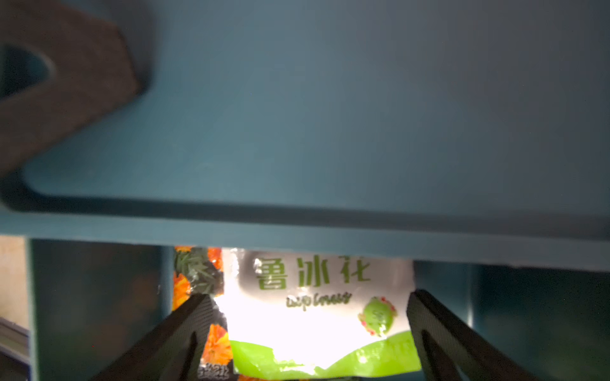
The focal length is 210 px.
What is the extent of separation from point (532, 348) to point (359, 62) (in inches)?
5.36

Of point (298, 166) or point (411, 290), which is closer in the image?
point (298, 166)

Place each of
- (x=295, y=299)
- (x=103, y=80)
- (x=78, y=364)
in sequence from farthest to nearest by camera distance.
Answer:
(x=295, y=299), (x=78, y=364), (x=103, y=80)

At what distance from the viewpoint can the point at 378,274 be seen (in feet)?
0.396

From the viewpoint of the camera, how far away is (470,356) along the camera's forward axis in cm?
6.1

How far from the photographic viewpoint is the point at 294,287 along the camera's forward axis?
4.74 inches

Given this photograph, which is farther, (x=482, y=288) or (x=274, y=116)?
(x=482, y=288)

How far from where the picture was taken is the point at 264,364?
0.401 ft

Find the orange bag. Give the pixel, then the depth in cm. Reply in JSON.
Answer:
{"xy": [215, 346], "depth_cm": 12.6}

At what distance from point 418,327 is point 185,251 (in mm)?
124

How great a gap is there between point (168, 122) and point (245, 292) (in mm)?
97

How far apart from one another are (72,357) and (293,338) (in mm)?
91

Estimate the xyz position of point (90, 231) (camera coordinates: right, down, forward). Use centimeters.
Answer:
(-5.3, 1.0, 5.2)

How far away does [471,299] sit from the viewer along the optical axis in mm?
124

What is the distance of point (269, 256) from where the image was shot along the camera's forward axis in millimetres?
120

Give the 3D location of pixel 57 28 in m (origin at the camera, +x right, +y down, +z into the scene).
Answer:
(-0.053, -0.032, 0.045)

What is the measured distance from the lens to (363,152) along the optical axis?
0.055 m

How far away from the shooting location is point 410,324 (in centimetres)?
9.6
